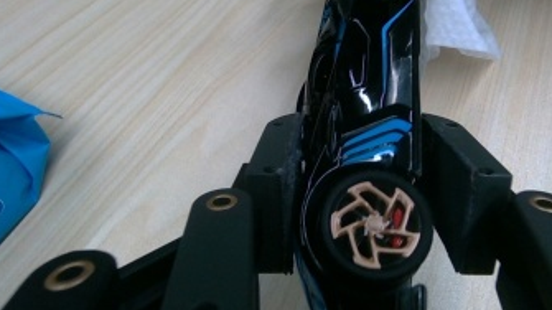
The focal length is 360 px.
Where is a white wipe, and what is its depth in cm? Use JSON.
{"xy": [453, 23], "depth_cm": 13.9}
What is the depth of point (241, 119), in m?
0.16
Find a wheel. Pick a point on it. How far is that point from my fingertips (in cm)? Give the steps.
Where the fingertips would meet: pixel (360, 142), depth ~ 11.4 cm
Wheel: pixel (376, 231), depth ~ 7.1 cm
Ahead = object depth - fingertip depth = 7.1 - 11.4 = -4.3 cm
Right of the fingertips ~ 0.0 cm
Down from the fingertips ~ 1.5 cm
Straight-line distance = sqrt(ahead**2 + right**2 + down**2) = sqrt((-4.3)**2 + 0.0**2 + 1.5**2) = 4.6 cm
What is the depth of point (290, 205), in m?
0.08
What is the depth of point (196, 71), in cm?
17.5
